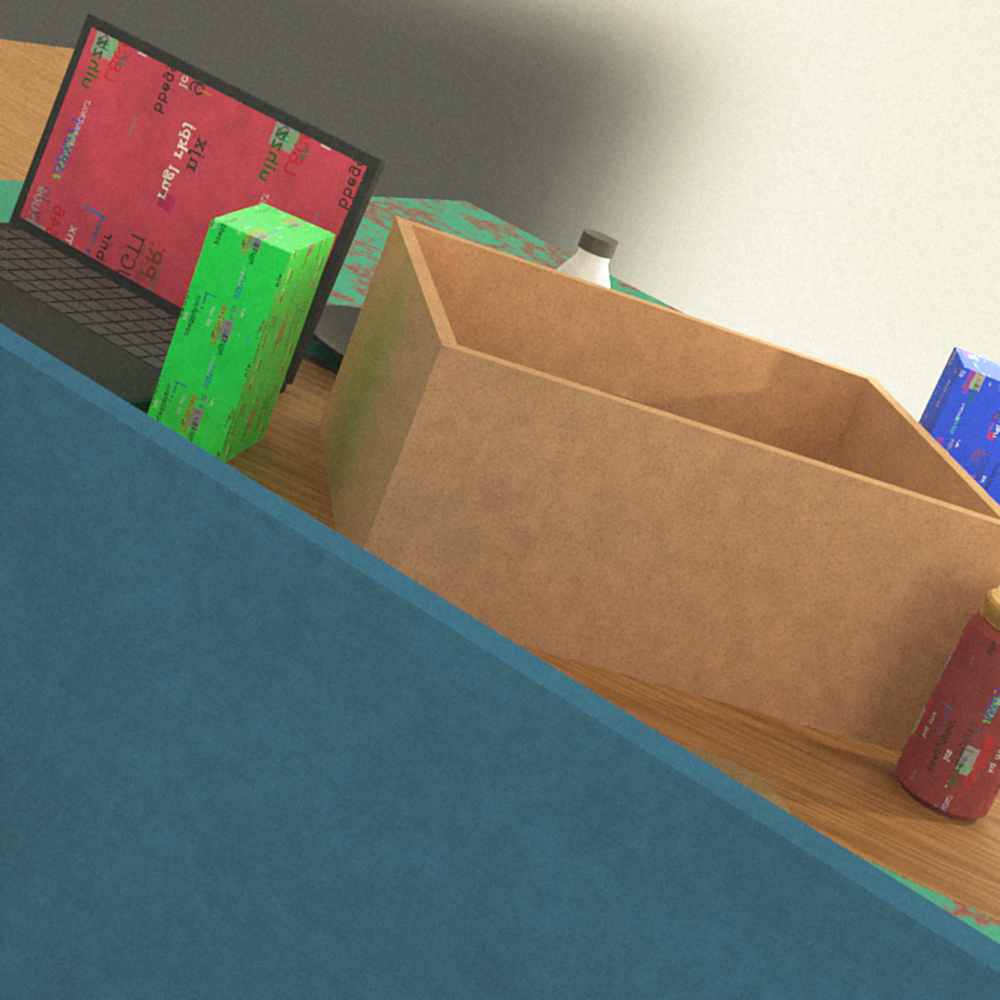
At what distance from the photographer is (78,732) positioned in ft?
2.719

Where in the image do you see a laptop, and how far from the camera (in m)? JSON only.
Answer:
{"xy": [155, 204], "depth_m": 1.510}

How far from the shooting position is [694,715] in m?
1.193

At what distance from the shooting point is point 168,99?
1502 mm

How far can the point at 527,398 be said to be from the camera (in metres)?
1.129

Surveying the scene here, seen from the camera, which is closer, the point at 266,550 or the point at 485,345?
the point at 266,550

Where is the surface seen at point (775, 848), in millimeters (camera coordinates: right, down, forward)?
(97, 123, 670)

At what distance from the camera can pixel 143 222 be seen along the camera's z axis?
4.973 ft

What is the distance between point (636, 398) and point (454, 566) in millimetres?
338

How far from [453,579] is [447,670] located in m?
0.439

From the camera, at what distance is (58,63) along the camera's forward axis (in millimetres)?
6889

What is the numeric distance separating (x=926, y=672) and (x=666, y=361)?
0.333 meters

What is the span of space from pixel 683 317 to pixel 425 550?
0.370 metres

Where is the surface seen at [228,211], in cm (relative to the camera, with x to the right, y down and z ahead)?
(-21.2, -22.5, 148.1)

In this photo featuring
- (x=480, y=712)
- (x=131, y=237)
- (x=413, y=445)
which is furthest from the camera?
(x=131, y=237)

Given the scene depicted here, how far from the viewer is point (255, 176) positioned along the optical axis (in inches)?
57.86

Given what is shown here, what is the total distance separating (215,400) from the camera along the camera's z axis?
4.127 feet

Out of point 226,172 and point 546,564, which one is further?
point 226,172
